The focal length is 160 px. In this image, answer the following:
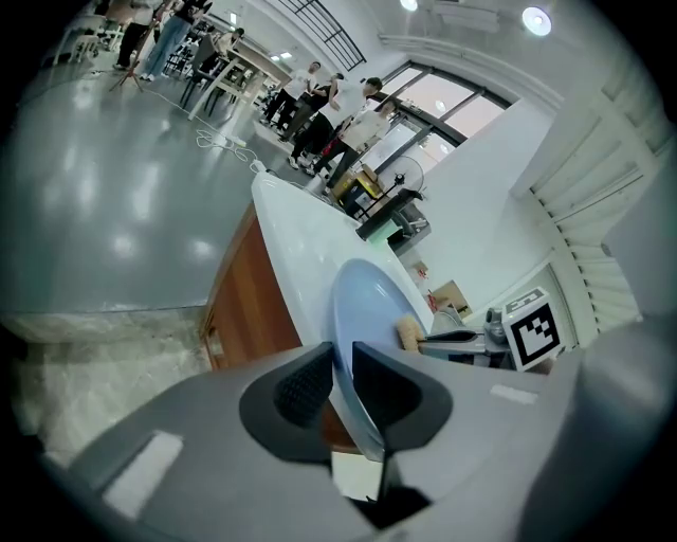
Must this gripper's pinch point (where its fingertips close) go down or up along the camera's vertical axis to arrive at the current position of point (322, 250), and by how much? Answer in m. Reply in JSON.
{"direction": "up", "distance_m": 0.082}

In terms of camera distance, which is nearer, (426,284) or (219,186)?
(219,186)

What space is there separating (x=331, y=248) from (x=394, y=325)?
0.165 meters

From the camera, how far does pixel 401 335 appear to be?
0.214 m

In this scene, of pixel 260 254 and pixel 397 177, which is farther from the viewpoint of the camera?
pixel 397 177

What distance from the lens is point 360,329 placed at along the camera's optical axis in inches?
6.59

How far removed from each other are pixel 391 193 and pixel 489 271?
2049 mm

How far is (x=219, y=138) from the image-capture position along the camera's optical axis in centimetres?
103.0

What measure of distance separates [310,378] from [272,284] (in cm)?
13.3

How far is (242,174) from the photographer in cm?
103.2

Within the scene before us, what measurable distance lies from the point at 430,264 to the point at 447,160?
1852 mm

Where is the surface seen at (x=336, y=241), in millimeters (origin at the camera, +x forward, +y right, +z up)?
(315, -6, 52)

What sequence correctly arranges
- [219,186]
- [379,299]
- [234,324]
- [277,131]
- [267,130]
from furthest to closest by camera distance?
[277,131] > [267,130] > [219,186] > [234,324] > [379,299]

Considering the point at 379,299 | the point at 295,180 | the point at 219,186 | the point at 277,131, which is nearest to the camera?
the point at 379,299

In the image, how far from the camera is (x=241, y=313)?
0.251m

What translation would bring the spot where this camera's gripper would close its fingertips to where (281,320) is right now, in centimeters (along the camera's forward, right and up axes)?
(6.8, -7.7, -0.8)

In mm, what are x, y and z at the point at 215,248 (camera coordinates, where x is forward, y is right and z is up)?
(614, -564, 90)

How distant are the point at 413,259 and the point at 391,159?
7.201 ft

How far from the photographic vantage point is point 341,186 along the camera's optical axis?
2551 millimetres

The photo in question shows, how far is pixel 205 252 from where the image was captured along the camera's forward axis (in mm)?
567

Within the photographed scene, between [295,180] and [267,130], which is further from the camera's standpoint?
[267,130]

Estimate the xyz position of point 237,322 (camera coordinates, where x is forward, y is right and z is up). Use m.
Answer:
(0.266, -0.195, -0.103)

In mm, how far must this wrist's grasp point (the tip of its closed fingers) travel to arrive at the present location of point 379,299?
134

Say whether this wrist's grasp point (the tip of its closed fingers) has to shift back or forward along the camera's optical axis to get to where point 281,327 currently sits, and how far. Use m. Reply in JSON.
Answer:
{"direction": "forward", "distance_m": 0.069}

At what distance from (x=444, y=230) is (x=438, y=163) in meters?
1.218

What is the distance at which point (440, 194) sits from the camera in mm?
2249

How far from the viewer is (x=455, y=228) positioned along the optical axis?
84.58 inches
